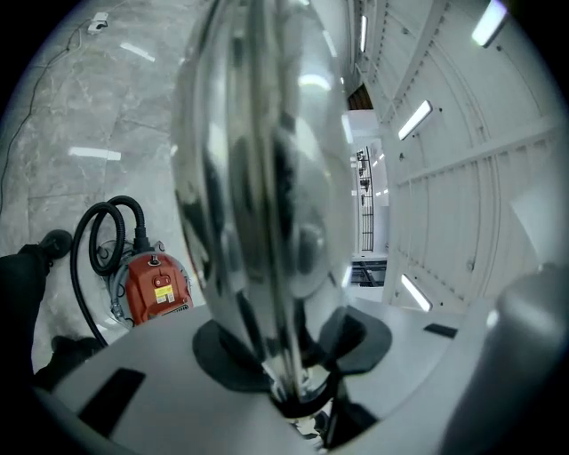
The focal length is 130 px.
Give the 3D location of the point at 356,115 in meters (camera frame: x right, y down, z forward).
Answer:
(2.076, -3.333, 3.061)

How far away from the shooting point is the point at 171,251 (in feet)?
2.17

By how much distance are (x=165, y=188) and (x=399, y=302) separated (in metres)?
4.81

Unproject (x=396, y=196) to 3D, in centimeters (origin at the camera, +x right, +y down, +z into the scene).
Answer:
(281.8, -75.3, 282.5)

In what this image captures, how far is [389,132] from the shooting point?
8.152 ft

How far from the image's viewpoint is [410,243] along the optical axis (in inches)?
97.05

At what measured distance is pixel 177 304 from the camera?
32.2 cm

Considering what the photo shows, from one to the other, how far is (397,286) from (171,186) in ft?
15.27

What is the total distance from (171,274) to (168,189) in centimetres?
59.4

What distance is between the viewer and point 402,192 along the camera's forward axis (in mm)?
2589

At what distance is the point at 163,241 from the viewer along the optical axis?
617 millimetres

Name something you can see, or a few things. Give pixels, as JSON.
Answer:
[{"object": "cleaner", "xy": [157, 287]}]

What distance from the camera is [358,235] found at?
728.4cm

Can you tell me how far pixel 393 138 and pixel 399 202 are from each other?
160.8cm

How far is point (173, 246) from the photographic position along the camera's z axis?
0.68 m
